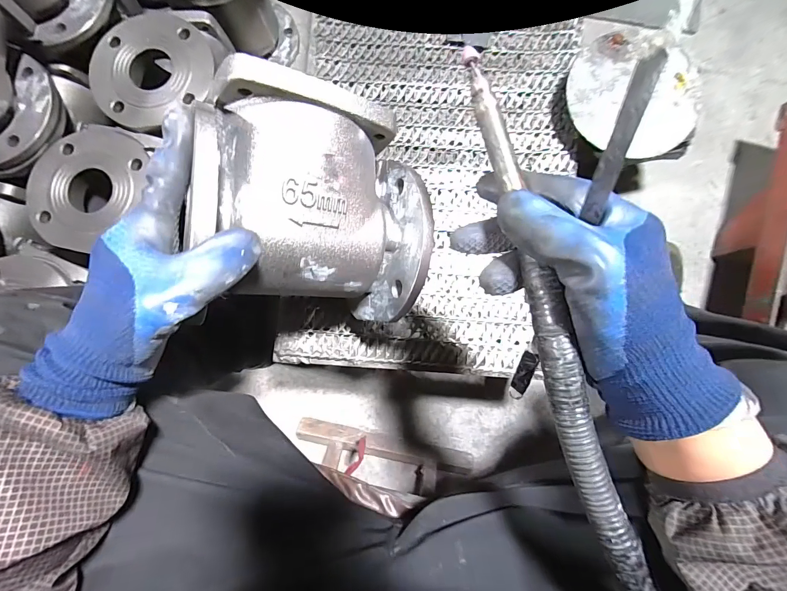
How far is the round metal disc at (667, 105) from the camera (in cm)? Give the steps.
Endpoints: (630, 26), (630, 162)
Actual size ≈ 17.6 cm
Apparent size = 162 - 26 = 136 px
Focal length ≈ 350 px
Depth = focal length × actual size / apparent size = 350 × 17.6 / 136 = 45.3 cm
